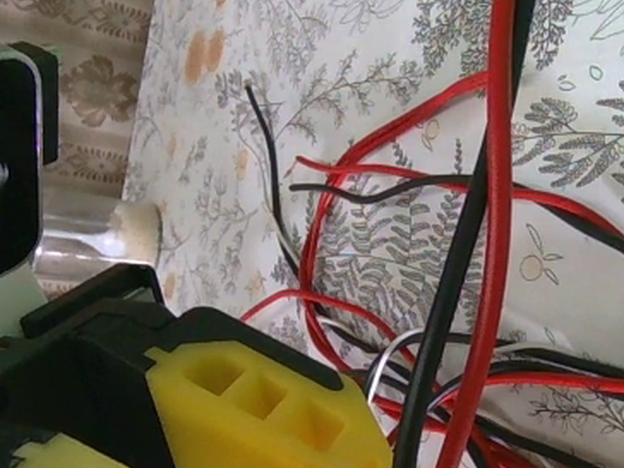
Which has more distance from the camera: the point at (501, 196) or the point at (611, 439)?
Answer:
the point at (611, 439)
Find the depth of the point at (374, 403).
Answer:
23.8 cm
Estimate depth: the point at (484, 340).
Answer:
8.6 cm
Tell me the depth offset from the point at (475, 278) to the point at (333, 72).
Answer:
10.3 cm
Camera distance of the point at (316, 57)?
Answer:
33.5 cm
